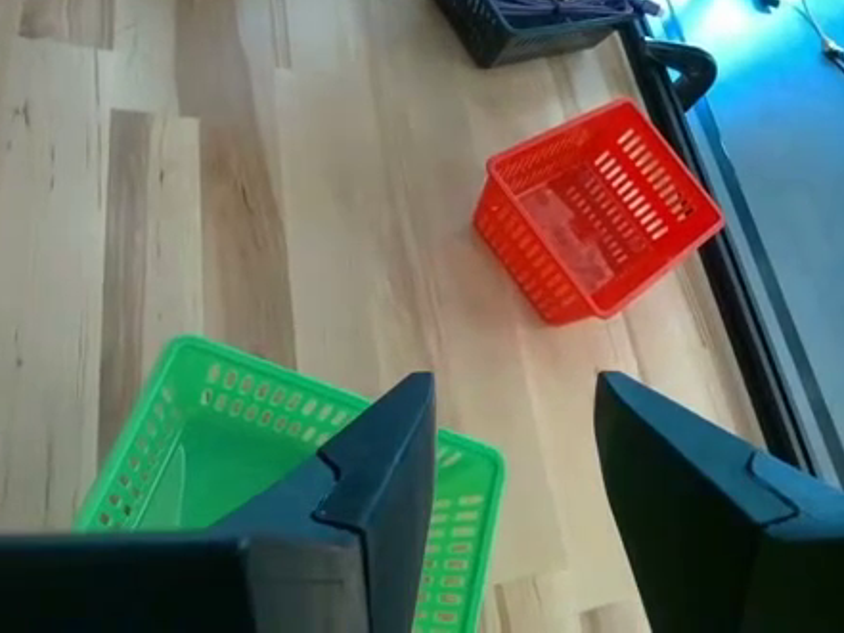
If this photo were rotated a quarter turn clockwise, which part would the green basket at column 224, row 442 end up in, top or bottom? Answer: top
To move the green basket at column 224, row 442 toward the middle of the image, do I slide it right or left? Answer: right
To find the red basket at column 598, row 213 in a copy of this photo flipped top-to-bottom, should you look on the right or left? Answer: right
